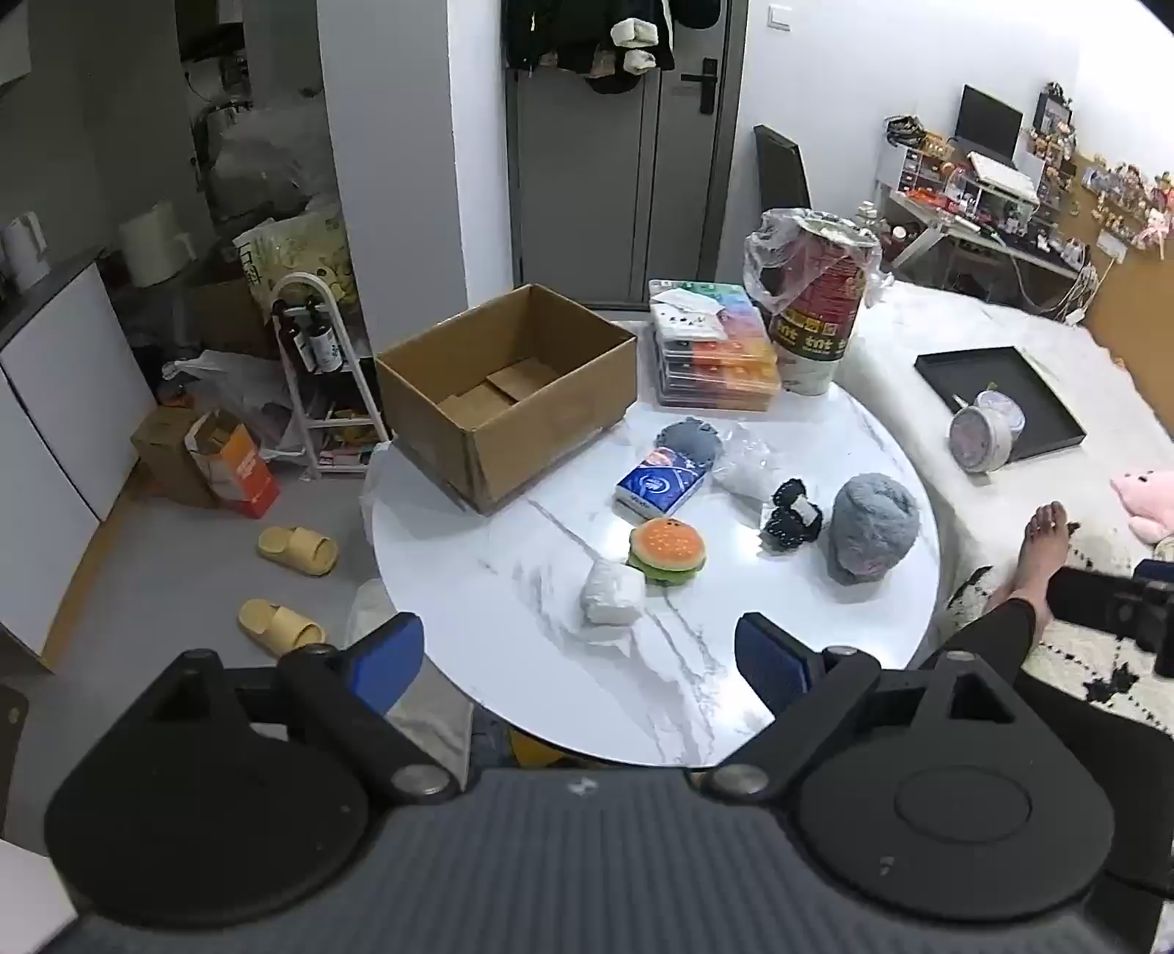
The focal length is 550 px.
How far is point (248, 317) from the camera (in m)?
1.363
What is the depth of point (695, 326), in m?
0.586
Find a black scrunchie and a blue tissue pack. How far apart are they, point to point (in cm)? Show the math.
Black scrunchie: pixel (789, 516), depth ≈ 45.8 cm
Blue tissue pack: pixel (661, 481), depth ≈ 48.1 cm
Difference in the image plane ≈ 11.7 cm
Depth difference = 48.1 - 45.8 = 2.3 cm
Total distance = sqrt(difference in the image plane^2 + depth difference^2) = sqrt(11.7^2 + 2.3^2) = 11.9 cm
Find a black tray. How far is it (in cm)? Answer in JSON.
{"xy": [1037, 398], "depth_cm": 105.6}
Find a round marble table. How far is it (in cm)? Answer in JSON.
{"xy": [558, 675], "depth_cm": 38.0}
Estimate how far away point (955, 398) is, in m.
1.033
